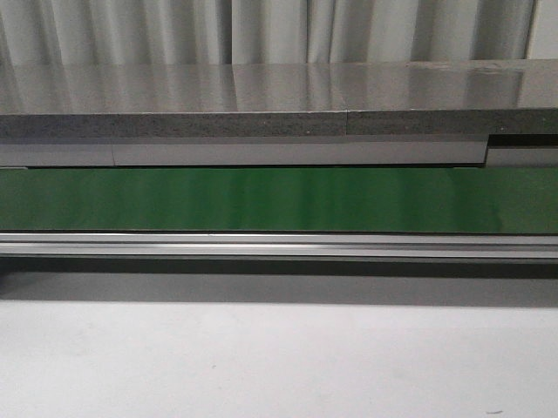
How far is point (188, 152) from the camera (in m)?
0.69
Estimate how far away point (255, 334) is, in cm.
34.3
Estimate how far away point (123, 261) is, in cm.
44.4
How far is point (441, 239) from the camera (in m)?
0.36
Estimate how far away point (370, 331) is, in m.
0.34
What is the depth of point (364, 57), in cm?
125.3
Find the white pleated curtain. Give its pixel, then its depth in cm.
(34, 33), 127.1 cm
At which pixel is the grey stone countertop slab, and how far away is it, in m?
(519, 97), 1.207 m
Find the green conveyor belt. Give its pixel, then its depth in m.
(386, 200), 0.405 m
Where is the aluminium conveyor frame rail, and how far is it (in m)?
(12, 245), 0.376 m
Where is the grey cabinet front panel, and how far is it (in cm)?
(496, 151), 67.1 cm
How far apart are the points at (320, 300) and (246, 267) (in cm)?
9.0
